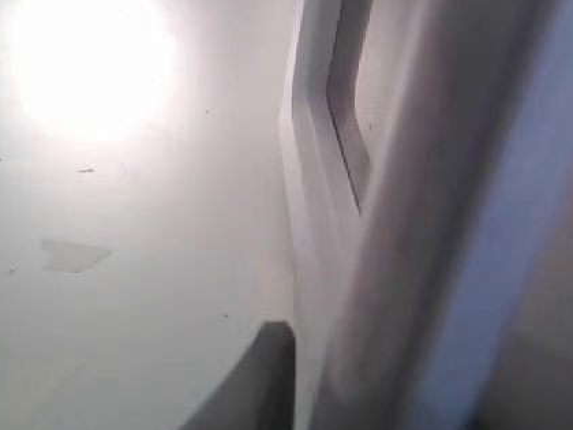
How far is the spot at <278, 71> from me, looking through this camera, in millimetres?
Approximately 520 mm.

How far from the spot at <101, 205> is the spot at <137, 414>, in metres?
Approximately 0.131 m.

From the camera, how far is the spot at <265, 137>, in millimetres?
Approximately 431 mm.

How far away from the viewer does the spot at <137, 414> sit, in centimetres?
Approximately 25.2 cm.

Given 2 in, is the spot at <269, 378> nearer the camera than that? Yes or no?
No.

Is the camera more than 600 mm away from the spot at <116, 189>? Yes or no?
No.

